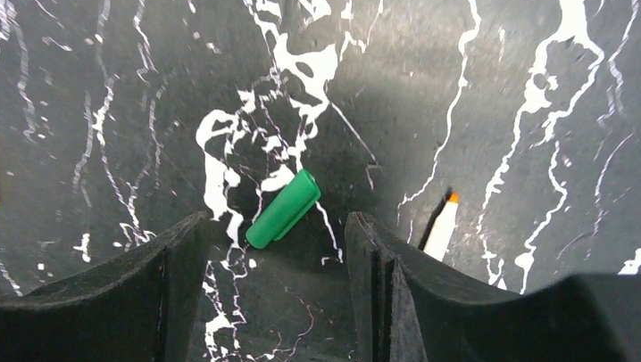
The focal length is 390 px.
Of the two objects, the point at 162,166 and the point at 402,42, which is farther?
the point at 162,166

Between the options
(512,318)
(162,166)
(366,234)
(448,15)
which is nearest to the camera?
(512,318)

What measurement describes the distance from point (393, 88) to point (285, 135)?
50mm

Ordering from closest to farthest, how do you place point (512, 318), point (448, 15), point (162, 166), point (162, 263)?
point (512, 318)
point (162, 263)
point (448, 15)
point (162, 166)

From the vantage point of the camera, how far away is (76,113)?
0.588 feet

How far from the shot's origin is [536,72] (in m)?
0.15

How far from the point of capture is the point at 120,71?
0.17 metres

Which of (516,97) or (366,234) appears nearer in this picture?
(366,234)

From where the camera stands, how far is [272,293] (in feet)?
0.62

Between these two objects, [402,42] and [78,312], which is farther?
[402,42]

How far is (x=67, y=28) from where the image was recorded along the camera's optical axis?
0.17 m

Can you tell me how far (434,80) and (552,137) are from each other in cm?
5.2

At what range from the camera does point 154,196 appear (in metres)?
0.18

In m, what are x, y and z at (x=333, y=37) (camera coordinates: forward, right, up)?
(0.160, 0.005, 0.059)

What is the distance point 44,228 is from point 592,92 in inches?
10.31

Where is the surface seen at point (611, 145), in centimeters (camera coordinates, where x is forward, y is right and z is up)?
(15.9, 11.5, 1.4)

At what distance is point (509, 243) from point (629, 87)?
7.5 centimetres

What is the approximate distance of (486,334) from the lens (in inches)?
2.00

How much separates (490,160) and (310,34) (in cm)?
9.2

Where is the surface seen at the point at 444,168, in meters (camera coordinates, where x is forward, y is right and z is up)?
(0.167, 0.052, 0.006)

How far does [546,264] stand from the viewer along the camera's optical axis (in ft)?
0.56

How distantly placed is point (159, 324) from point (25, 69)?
16.3 centimetres

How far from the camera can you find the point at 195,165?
17.9cm
